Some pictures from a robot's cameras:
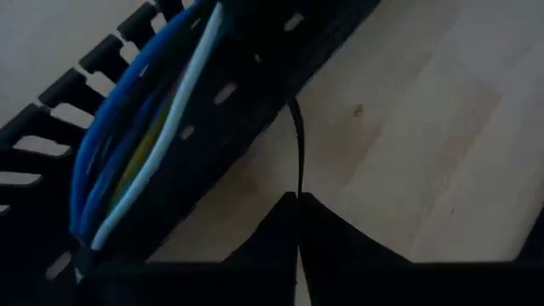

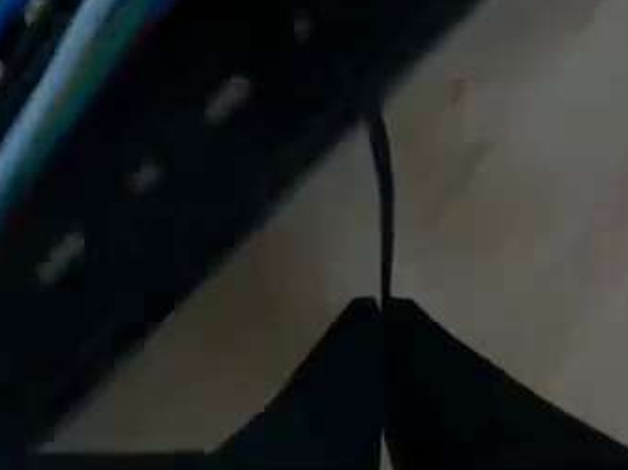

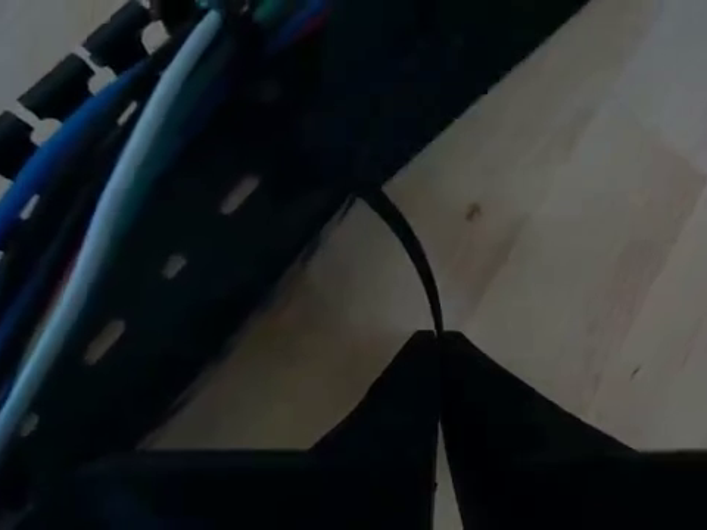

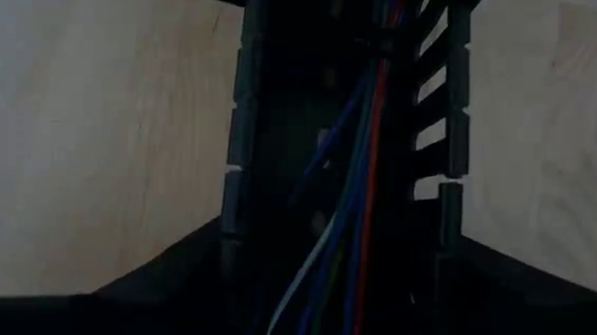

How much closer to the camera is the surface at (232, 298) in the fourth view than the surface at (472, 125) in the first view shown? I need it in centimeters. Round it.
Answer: 7 cm
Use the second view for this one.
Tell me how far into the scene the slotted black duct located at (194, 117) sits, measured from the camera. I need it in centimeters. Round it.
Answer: Roughly 12 cm
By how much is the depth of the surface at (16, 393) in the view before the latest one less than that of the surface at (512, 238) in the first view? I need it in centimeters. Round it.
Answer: 5 cm
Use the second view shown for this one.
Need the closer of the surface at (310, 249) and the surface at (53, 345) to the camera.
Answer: The surface at (53, 345)
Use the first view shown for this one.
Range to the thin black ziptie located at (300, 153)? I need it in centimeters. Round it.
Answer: Roughly 13 cm
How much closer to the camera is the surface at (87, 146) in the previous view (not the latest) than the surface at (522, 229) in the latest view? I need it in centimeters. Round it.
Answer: 3 cm
